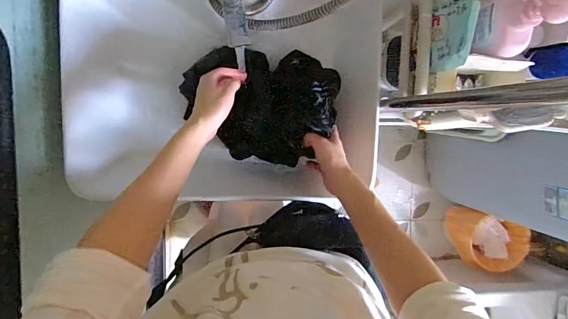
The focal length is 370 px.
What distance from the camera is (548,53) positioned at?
46.7 centimetres

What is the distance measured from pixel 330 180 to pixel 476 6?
26.5 centimetres

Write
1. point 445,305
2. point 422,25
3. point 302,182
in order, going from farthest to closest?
point 302,182
point 422,25
point 445,305

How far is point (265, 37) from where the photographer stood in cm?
65.1

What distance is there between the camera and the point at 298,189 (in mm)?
614

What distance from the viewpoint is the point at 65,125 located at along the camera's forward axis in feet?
1.691

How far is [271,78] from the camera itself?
1.974 feet

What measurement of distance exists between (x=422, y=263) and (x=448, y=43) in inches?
10.66

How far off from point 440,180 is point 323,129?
0.791 meters

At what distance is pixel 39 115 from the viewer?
0.498 metres

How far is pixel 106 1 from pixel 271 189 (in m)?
0.377

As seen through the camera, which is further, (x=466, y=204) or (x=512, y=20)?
(x=466, y=204)

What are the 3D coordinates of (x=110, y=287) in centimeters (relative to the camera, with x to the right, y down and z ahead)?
(-13.7, 10.2, 29.6)

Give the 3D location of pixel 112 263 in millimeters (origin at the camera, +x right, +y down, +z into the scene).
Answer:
(-142, 86, 308)

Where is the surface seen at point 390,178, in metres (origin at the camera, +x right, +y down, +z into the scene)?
(0.362, 0.064, 1.269)

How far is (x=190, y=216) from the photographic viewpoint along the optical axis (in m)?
1.185

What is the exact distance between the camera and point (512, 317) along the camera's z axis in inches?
40.24

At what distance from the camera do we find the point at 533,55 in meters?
0.477

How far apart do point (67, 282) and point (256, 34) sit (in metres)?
0.494

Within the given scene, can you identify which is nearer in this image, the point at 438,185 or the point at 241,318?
the point at 241,318

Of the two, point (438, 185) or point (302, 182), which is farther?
point (438, 185)

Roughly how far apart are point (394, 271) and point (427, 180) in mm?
901

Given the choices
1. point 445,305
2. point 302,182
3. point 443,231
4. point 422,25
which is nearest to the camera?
point 445,305
